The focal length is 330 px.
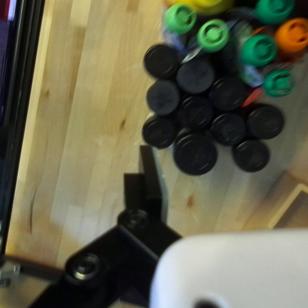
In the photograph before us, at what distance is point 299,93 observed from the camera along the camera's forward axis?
53.0cm

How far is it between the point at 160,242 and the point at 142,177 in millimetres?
40

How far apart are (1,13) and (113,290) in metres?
0.535

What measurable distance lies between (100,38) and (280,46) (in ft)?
0.878

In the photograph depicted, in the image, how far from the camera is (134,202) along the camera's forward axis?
0.439 feet

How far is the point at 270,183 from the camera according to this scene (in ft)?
1.849

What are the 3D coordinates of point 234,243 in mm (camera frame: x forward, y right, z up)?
(94, 21, -24)

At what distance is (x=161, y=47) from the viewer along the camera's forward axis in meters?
0.410

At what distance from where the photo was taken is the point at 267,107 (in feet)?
1.404

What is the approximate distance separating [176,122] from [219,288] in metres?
0.374

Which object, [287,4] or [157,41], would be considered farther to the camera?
[157,41]

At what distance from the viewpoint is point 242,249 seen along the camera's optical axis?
0.090 m

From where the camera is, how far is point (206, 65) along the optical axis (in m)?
0.413

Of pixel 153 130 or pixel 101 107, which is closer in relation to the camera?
pixel 153 130

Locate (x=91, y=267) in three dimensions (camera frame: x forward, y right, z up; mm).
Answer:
(101, -19, -35)

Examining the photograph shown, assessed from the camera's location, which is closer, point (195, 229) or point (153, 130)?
point (153, 130)

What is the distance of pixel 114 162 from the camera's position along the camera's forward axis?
56.1 centimetres
